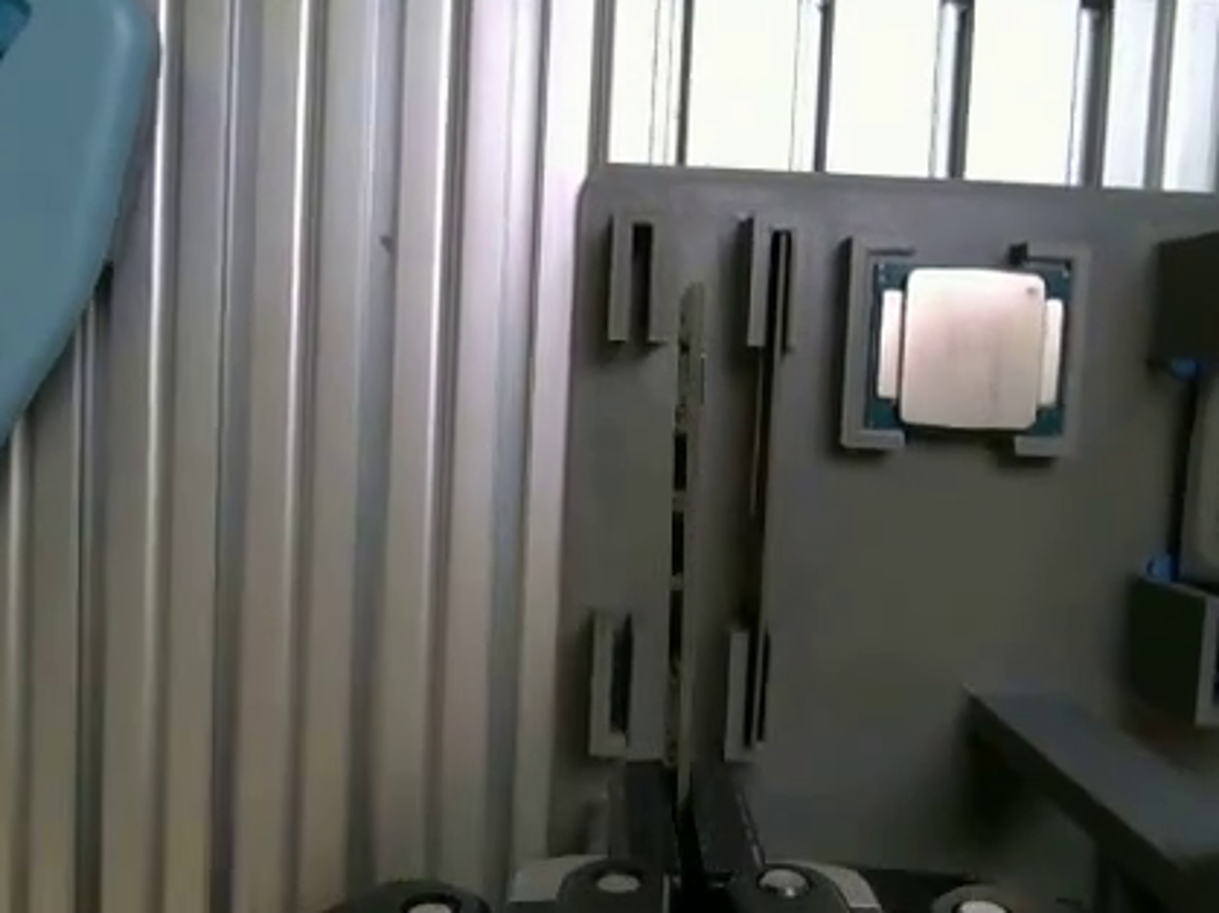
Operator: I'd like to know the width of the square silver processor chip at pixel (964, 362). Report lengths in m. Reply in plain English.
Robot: Approximately 0.049 meters.
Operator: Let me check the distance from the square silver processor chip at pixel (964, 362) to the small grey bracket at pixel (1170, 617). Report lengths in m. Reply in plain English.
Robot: About 0.087 meters, straight-line.
